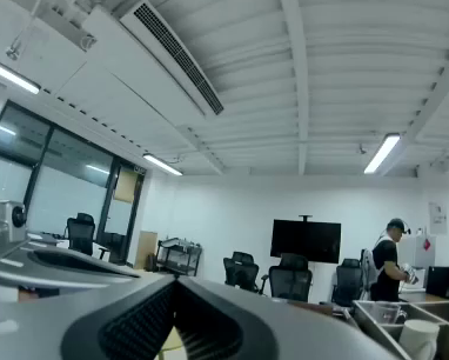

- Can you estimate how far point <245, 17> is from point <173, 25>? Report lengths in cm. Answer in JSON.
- {"estimate_cm": 77}
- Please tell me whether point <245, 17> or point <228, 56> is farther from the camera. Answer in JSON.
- {"estimate": "point <228, 56>"}
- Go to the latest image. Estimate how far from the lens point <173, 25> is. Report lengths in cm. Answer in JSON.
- {"estimate_cm": 153}
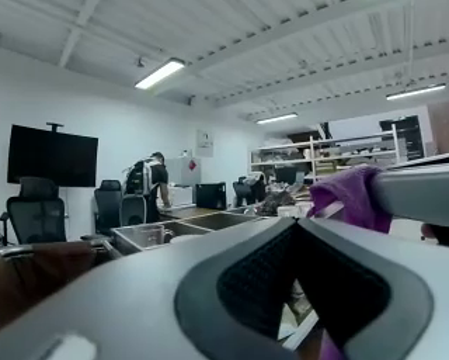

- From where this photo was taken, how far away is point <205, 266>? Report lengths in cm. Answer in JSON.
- {"estimate_cm": 8}
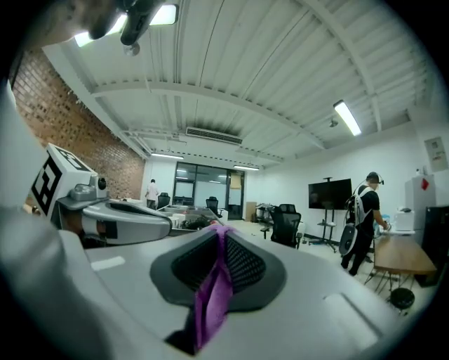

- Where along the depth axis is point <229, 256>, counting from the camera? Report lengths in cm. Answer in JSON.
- {"estimate_cm": 9}
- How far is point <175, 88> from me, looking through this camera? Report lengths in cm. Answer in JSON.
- {"estimate_cm": 158}
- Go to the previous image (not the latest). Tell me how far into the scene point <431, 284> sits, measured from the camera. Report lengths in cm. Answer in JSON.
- {"estimate_cm": 5}
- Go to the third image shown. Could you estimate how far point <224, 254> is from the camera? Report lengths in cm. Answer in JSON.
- {"estimate_cm": 9}
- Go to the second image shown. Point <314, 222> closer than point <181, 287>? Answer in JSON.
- {"estimate": false}
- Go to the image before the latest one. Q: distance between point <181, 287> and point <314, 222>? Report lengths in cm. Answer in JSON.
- {"estimate_cm": 7}
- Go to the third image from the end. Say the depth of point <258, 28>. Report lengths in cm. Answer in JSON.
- {"estimate_cm": 154}
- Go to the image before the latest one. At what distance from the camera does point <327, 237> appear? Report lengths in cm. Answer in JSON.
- {"estimate_cm": 9}
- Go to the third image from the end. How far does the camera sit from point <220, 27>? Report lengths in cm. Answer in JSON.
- {"estimate_cm": 156}
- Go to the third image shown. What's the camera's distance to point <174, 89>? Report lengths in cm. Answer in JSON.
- {"estimate_cm": 157}
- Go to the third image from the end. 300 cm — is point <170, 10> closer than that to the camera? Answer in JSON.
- {"estimate": true}
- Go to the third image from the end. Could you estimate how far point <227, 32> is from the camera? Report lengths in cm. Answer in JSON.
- {"estimate_cm": 161}
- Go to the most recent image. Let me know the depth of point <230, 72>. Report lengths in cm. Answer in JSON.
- {"estimate_cm": 143}
